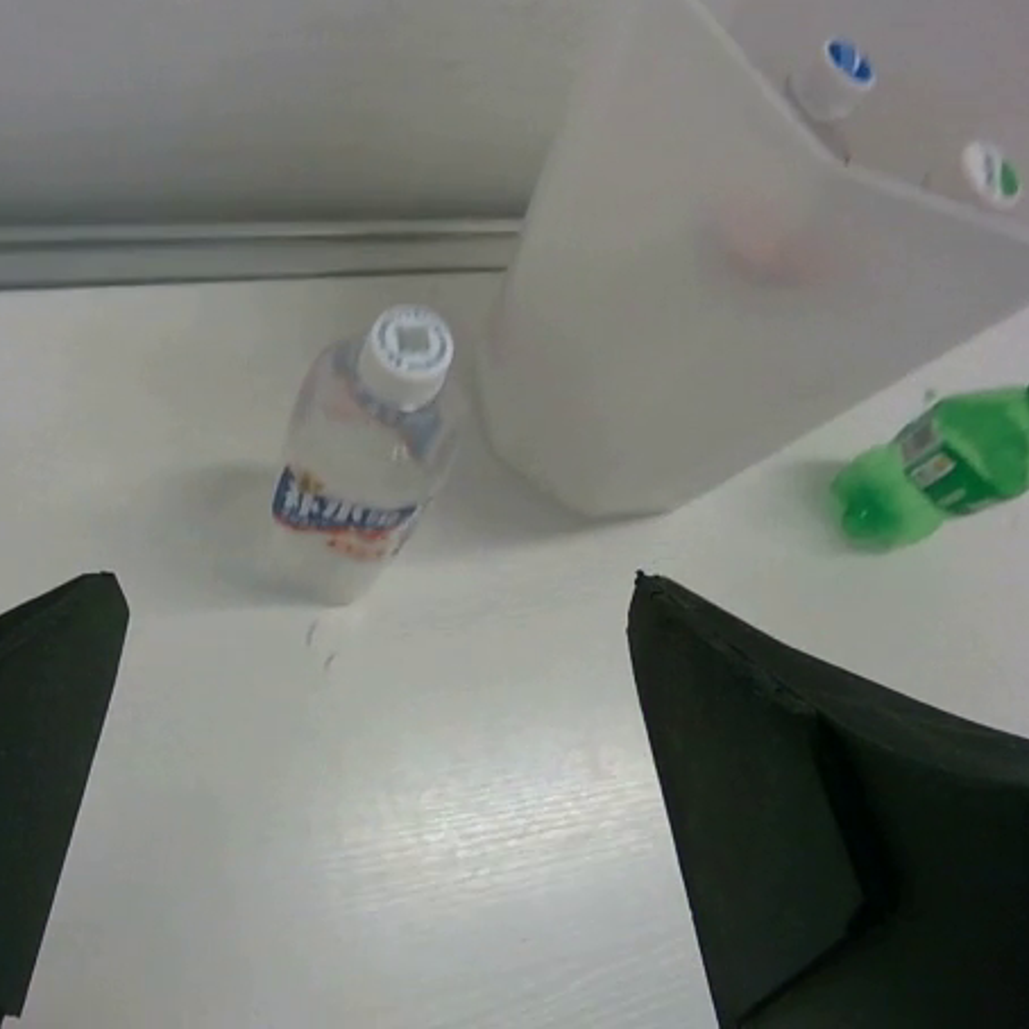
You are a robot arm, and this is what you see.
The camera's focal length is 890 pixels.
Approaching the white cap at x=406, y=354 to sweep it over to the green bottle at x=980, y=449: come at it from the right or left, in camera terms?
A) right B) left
B
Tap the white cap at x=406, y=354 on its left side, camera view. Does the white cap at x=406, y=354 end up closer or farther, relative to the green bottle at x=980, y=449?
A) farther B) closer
B
